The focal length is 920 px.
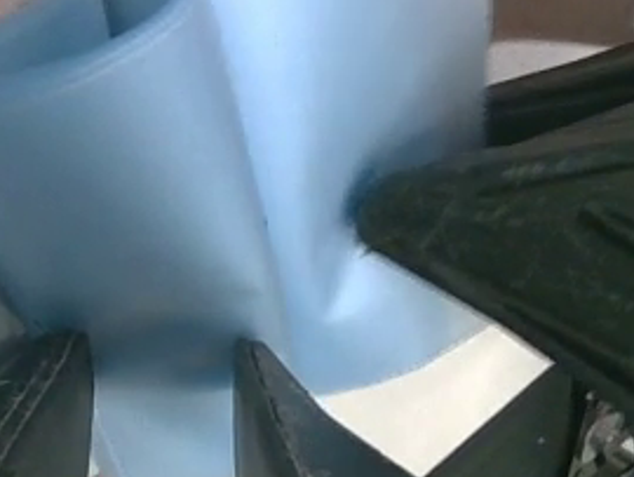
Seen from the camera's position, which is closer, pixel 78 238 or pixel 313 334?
pixel 78 238

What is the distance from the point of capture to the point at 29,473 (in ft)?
0.32

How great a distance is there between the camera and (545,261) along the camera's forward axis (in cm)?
15.0

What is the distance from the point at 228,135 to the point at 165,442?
59 mm

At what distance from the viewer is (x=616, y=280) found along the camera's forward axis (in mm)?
148

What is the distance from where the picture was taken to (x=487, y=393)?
0.30 m

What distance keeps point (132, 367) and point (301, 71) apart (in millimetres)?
54

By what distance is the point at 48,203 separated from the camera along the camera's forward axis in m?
0.12

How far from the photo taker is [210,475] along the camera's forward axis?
0.560 ft

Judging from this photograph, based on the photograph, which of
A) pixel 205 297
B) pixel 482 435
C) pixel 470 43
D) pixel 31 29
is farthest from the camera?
pixel 482 435

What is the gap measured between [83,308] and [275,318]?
0.114ft

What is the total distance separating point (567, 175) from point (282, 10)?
0.05 metres

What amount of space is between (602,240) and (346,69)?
0.05 m

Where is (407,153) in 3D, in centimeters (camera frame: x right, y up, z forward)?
(1.5, 1.5, 16.5)

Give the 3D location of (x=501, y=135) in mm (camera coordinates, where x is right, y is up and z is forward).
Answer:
(34, 19, 180)

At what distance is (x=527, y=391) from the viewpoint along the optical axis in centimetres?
33.0

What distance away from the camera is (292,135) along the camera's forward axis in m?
0.14

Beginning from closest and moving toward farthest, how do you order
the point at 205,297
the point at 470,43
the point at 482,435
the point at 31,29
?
the point at 31,29 < the point at 205,297 < the point at 470,43 < the point at 482,435

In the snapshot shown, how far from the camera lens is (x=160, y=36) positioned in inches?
4.57

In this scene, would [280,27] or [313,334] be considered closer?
[280,27]

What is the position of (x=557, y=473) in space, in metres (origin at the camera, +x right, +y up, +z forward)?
(0.097, -0.096, 0.391)

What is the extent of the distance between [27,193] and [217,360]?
0.156 ft

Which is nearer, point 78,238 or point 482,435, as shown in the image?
point 78,238
